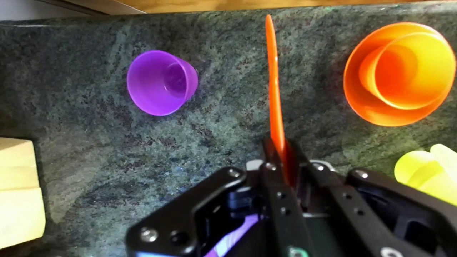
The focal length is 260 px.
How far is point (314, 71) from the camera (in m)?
0.364
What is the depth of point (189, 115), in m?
0.404
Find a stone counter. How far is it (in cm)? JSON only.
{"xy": [232, 71], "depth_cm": 38.0}
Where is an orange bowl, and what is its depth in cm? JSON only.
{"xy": [367, 107], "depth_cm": 35.5}
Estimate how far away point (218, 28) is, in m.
0.368
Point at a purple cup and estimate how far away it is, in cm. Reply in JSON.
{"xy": [153, 82], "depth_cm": 36.9}
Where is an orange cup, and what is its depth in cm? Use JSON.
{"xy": [410, 71], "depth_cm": 33.5}
